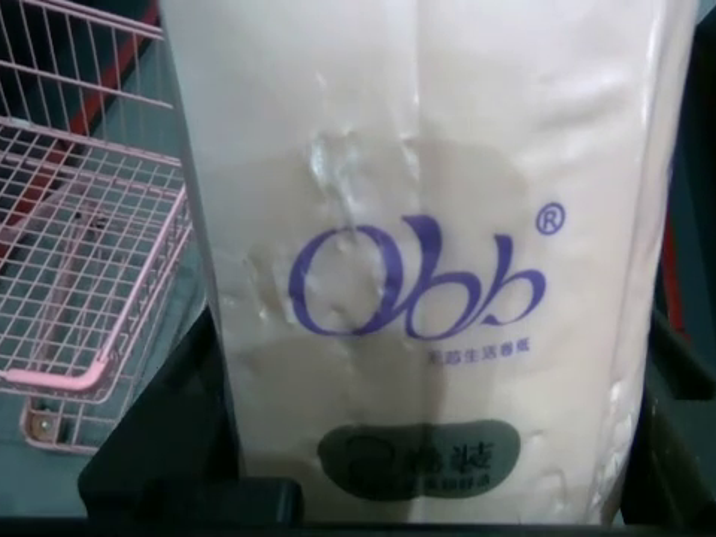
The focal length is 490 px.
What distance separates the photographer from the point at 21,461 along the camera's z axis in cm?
105.0

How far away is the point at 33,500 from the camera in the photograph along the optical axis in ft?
3.32

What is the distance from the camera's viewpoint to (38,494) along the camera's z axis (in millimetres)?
1020

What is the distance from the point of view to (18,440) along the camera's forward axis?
41.96 inches

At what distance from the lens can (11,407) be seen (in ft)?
3.58

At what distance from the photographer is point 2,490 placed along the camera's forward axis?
100.9cm
